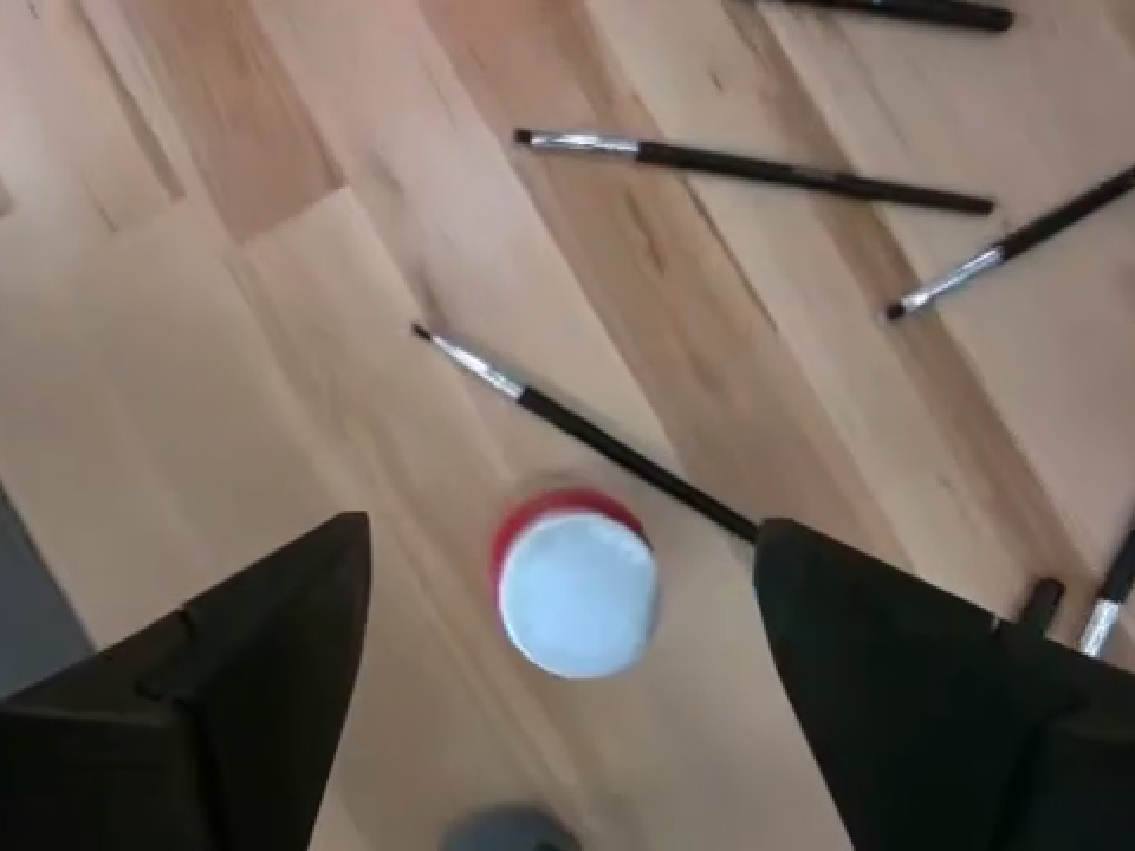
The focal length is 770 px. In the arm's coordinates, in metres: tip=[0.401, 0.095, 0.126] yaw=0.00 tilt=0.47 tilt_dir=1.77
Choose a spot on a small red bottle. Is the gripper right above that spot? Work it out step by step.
Small red bottle: pixel (573, 582)
Where the gripper would land: (571, 559)
Gap right in the picture: about 0.000 m
Gap up in the picture: about -0.004 m
Picture right, in the arm's axes = (cos(yaw), sin(yaw)) = (cos(0.00), sin(0.00)) = (1.000, 0.000)
Picture up, in the arm's axes = (-sin(yaw), cos(yaw)) = (0.000, 1.000)
Move = gap right * picture right + gap up * picture up = 0.000 * (1.000, 0.000) + (-0.004) * (0.000, 1.000) = (0.000, -0.004) m
New position = tip + move = (0.401, 0.095) + (0.000, -0.004) = (0.401, 0.091) m
Length of the move = sqrt(0.000^2 + (-0.004)^2) = 0.004 m
Lined up (within 0.02 m)? 0.004 < 0.02, so yes
